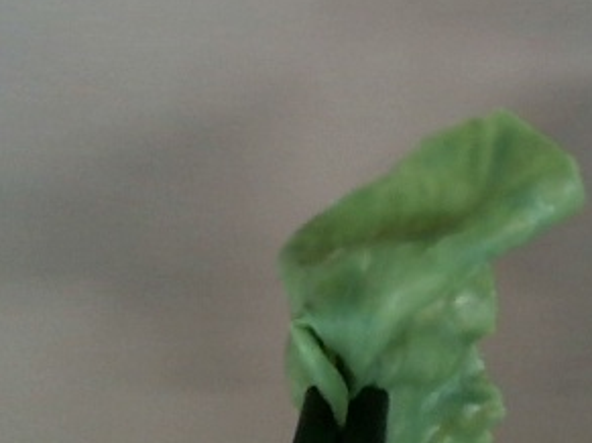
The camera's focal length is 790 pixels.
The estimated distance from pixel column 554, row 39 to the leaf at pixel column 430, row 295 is 0.148 m.
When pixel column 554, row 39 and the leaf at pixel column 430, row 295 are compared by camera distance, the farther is pixel column 554, row 39.
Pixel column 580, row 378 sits 0.310 m from the camera.
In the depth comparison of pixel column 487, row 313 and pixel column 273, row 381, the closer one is pixel column 487, row 313.
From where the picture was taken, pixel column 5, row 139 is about 0.283 m away.
